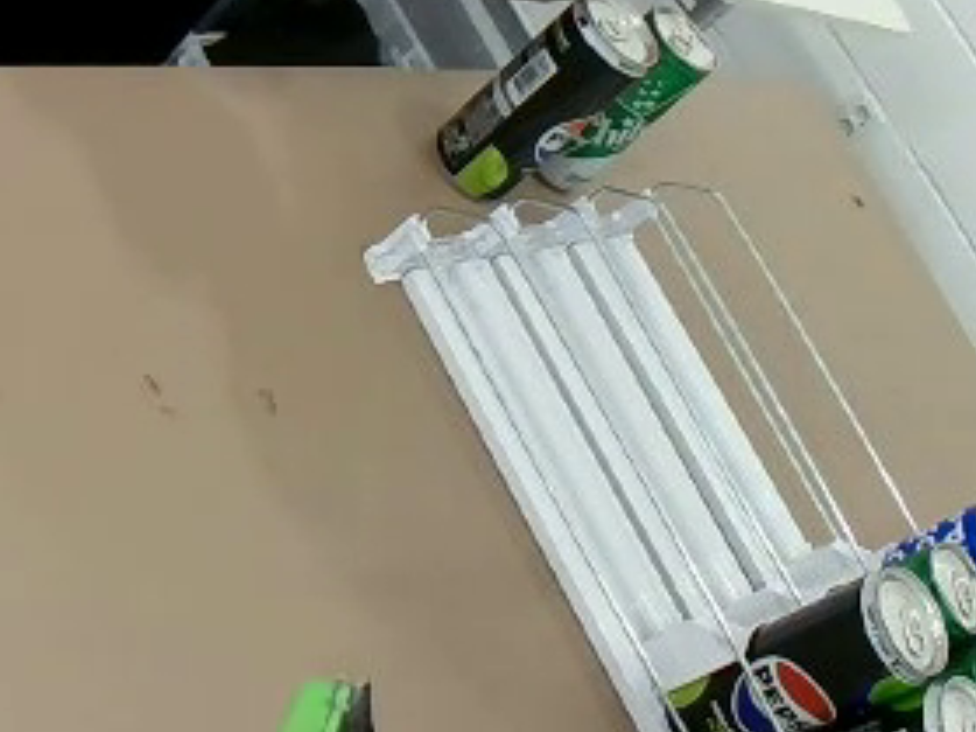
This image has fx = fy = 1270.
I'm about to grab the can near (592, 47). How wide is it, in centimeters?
5.2
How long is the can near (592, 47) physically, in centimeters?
14.0
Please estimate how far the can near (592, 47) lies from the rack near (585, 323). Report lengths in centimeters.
16.1
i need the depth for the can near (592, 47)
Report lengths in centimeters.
67.7
